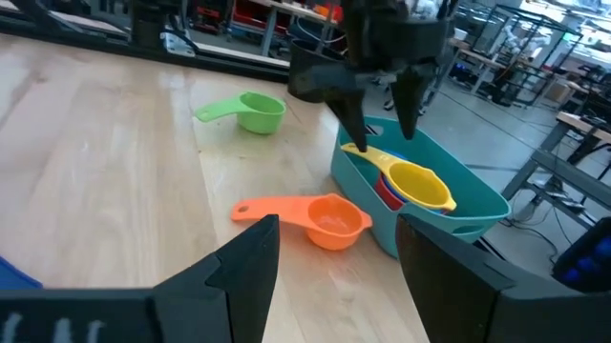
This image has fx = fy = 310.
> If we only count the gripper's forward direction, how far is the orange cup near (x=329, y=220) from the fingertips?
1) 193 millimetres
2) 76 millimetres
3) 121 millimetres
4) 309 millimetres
1) 193 millimetres
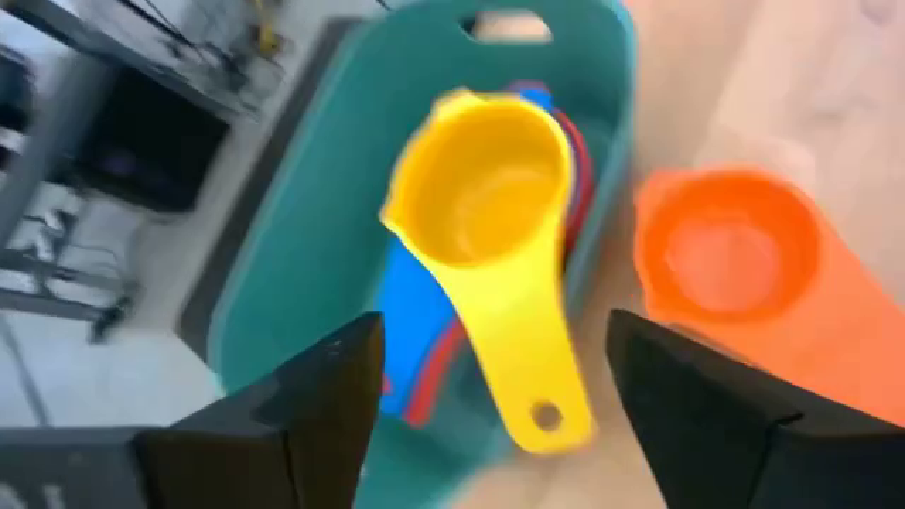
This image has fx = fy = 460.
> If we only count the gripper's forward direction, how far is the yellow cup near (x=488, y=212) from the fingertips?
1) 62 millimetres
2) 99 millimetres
2) 99 millimetres
